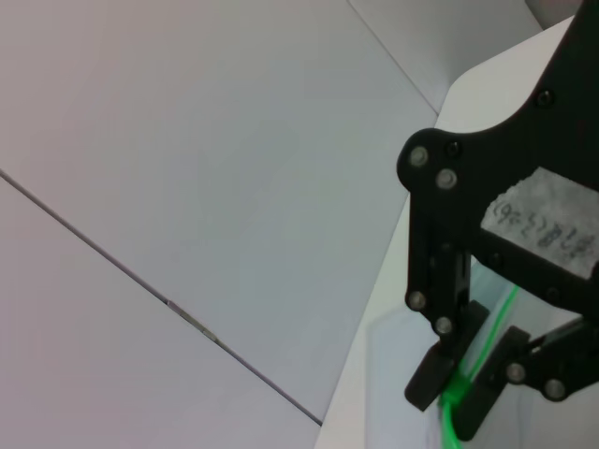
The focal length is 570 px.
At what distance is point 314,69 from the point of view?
1.812ft

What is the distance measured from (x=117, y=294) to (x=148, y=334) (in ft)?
0.110

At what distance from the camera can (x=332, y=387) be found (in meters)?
0.473

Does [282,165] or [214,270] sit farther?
[282,165]

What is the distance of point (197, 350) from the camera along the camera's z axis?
15.57 inches

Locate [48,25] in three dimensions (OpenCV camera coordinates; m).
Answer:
(-0.159, -0.131, 0.374)

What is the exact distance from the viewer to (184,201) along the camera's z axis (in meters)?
0.415

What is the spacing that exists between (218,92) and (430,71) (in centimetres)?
34.6

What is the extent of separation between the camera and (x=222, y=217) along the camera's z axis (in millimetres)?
435

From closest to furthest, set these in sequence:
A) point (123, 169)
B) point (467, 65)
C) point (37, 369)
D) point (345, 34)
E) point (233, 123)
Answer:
point (37, 369) → point (123, 169) → point (233, 123) → point (345, 34) → point (467, 65)

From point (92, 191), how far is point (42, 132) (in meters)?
0.046

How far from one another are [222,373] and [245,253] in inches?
3.65

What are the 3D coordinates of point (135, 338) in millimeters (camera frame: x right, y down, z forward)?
(-101, 72, 368)

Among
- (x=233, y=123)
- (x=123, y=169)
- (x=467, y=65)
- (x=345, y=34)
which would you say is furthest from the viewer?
(x=467, y=65)

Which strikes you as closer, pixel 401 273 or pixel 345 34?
pixel 401 273

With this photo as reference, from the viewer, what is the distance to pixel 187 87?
17.34 inches

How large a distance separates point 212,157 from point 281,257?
0.098 m

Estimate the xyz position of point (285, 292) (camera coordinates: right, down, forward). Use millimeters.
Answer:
(-6, 53, 462)

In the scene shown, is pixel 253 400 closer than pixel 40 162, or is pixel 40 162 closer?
pixel 40 162

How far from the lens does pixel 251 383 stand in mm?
419

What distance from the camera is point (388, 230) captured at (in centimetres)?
57.5

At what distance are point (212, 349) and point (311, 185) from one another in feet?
0.589

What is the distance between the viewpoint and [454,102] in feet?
2.290
